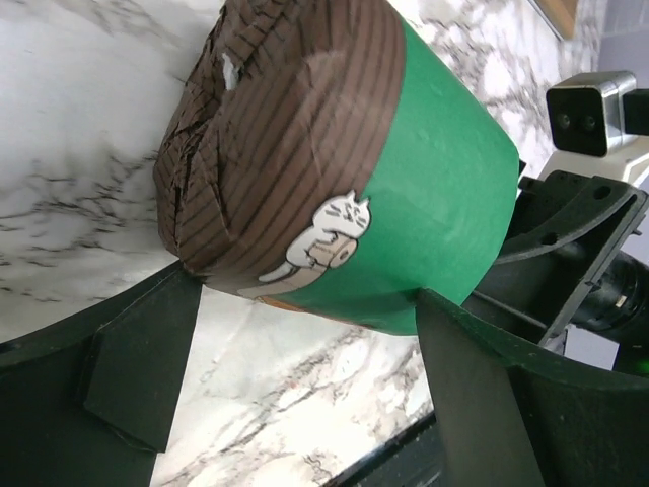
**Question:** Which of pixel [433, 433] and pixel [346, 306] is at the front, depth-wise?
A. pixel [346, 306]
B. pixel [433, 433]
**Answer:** A

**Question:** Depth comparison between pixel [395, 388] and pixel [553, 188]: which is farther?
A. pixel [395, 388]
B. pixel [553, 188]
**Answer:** A

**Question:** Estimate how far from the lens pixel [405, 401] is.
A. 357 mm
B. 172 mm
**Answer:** A

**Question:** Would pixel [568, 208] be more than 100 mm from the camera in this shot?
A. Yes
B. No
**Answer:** A

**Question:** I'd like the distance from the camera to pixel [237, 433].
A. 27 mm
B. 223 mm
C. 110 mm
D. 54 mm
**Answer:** B

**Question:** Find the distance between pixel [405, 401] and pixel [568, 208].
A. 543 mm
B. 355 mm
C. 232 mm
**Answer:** C

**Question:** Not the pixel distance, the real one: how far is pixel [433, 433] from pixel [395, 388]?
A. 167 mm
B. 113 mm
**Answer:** B

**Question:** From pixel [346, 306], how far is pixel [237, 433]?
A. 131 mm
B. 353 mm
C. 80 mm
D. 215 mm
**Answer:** A

